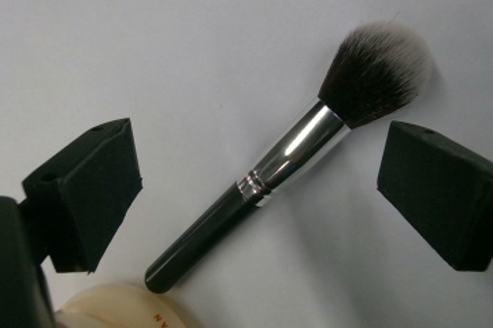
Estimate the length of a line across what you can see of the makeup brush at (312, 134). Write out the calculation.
True span ≈ 16.5 cm
Endpoints: (156, 291), (414, 33)
Span in pixels = sqrt((414 - 156)^2 + (291 - 33)^2) = 365 px
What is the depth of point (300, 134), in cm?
12.1
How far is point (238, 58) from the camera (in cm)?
14.9
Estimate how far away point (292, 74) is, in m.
0.139
